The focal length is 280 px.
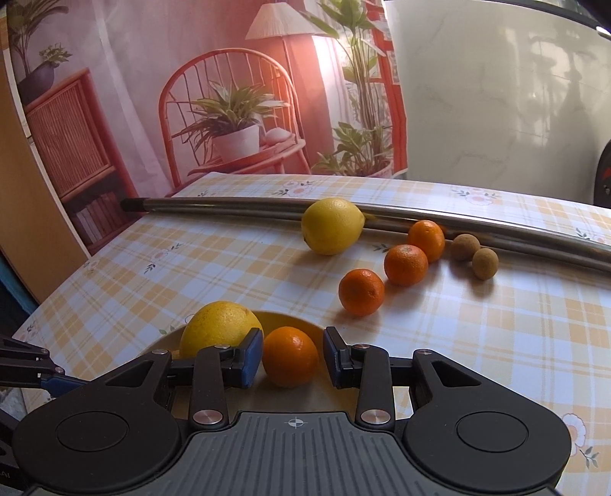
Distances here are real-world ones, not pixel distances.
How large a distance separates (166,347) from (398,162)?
3.763 ft

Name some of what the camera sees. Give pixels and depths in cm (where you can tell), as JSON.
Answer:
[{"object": "metal pole", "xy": [228, 207], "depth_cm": 40.3}, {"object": "lemon", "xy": [332, 226], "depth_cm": 25.7}, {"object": "big yellow orange", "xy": [219, 326], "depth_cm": 16.7}, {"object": "plate", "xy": [293, 321]}]

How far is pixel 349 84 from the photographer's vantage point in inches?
32.13

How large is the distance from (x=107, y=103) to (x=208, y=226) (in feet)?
1.626

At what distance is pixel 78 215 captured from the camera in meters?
0.594

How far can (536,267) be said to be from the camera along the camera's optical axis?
0.652ft

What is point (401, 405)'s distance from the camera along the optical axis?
0.146 m

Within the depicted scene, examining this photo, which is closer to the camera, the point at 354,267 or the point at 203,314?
the point at 203,314

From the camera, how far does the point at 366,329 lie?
20.9cm

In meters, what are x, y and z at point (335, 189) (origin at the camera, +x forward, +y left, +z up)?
(0.416, -0.064, 0.117)

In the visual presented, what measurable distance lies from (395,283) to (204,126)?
2.241 ft

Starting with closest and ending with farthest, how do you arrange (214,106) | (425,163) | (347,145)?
(214,106) < (347,145) < (425,163)

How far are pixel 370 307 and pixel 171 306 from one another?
0.658 ft

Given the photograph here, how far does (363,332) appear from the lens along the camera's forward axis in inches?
8.19

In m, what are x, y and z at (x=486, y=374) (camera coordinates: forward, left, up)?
(0.149, -0.129, -0.071)

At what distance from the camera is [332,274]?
267 millimetres

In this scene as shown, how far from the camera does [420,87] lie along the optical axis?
963 millimetres

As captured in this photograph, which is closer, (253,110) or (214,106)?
(214,106)
